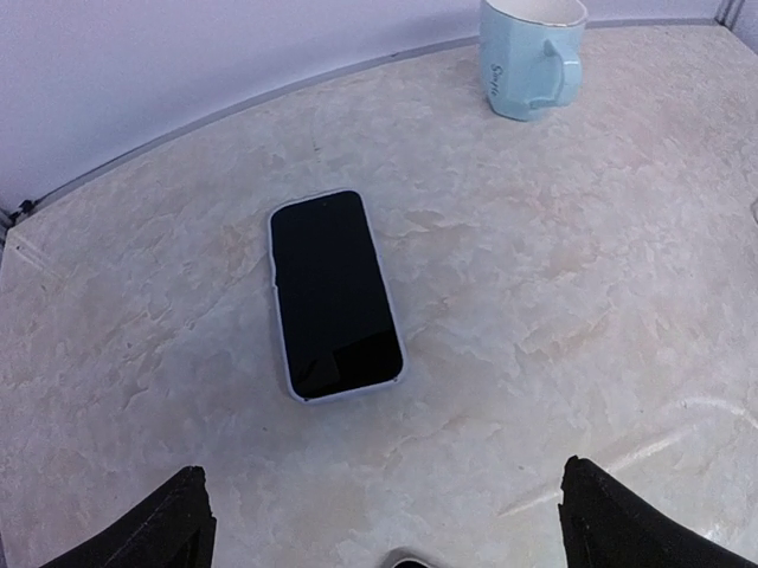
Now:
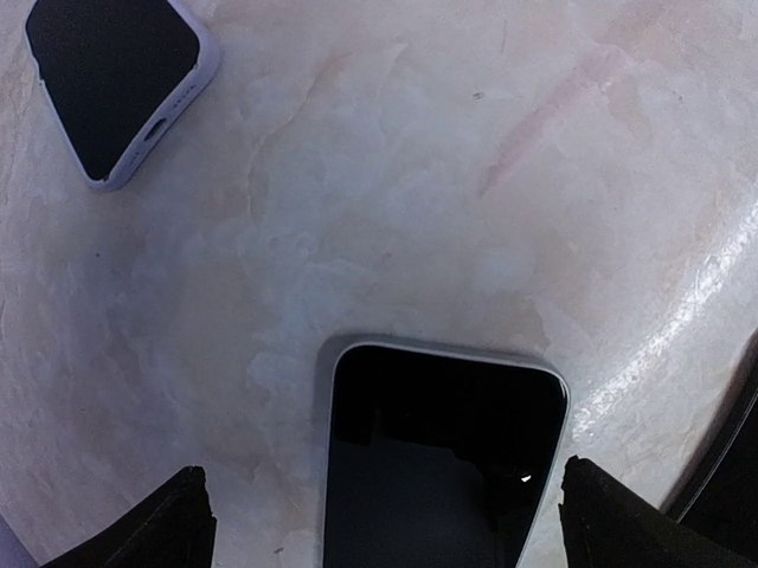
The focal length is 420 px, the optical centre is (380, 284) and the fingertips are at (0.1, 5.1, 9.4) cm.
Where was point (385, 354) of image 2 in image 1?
out of view
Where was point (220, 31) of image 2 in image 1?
[413, 358]
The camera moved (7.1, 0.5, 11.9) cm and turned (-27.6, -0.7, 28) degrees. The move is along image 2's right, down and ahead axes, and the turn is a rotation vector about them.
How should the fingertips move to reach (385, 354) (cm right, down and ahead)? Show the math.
Same point in image 1: out of view, so can't triangulate
Depth by eye ≈ 11.8 cm
Right of the camera = (x - centre x) · depth / focal length = (385 - 380) · 11.8 / 420 = 0.1 cm
Down from the camera = (y - centre y) · depth / focal length = (354 - 284) · 11.8 / 420 = 2.0 cm
From the fingertips = (right, down, depth) - fingertips = (0.1, 2.0, 11.8) - (0.1, 5.1, 9.4) = (0.0, -3.1, 2.4) cm
Between the fingers? no
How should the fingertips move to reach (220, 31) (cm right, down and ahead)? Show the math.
Same point in image 1: (413, 358)
Lens distortion: too large to triangulate
Depth by eye ≈ 13.0 cm
Right of the camera ≈ -6.0 cm
Down from the camera ≈ -9.6 cm
From the fingertips = (right, down, depth) - fingertips = (-6.0, -9.6, 13.0) - (0.1, 5.1, 9.4) = (-6.1, -14.7, 3.6) cm
Between the fingers? no
